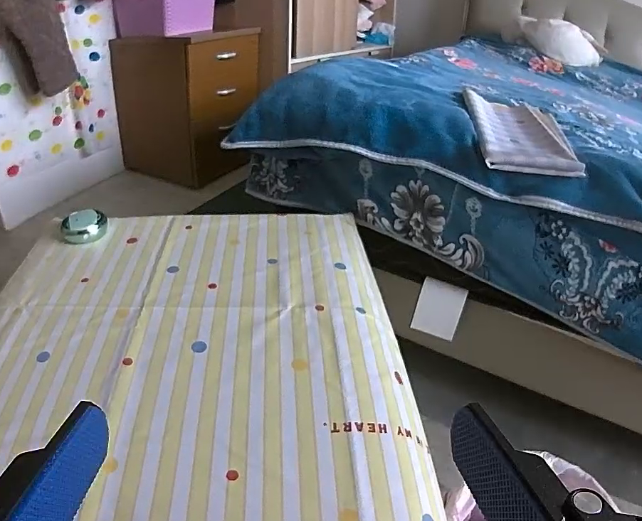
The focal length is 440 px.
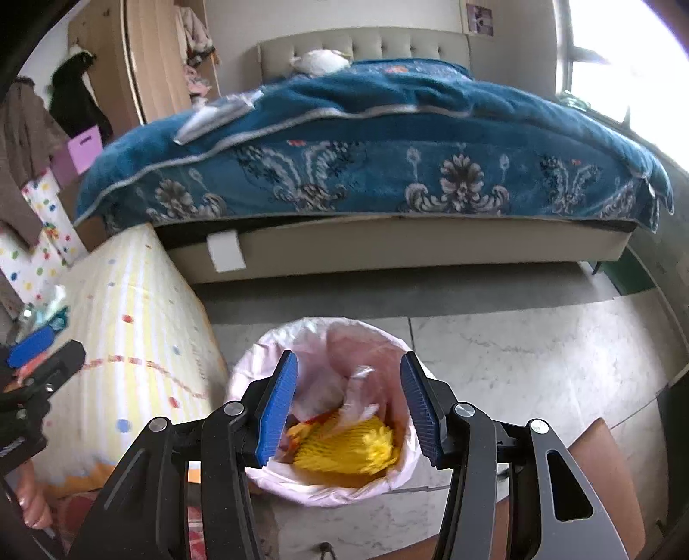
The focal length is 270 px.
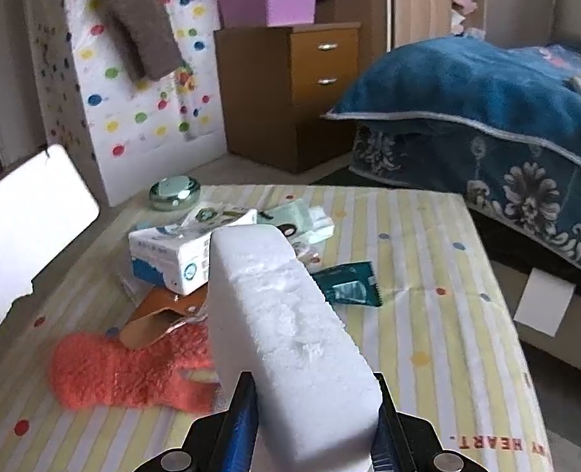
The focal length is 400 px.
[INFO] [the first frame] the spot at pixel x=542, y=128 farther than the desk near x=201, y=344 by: 0.224 metres
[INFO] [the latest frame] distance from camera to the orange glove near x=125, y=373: 0.260 metres
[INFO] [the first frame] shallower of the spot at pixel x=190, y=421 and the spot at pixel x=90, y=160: the spot at pixel x=190, y=421
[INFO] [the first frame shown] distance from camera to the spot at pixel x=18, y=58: 1.119 metres
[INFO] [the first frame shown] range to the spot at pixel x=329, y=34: 1.777 metres
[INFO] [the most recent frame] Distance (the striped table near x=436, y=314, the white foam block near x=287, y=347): 0.234 metres
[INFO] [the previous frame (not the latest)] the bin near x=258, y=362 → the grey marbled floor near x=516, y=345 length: 0.637 metres
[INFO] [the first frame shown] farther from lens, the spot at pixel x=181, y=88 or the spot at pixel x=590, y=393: the spot at pixel x=181, y=88
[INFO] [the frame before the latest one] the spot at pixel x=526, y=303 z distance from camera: 0.696 metres
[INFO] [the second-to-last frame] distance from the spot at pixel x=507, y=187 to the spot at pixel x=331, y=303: 0.549 metres
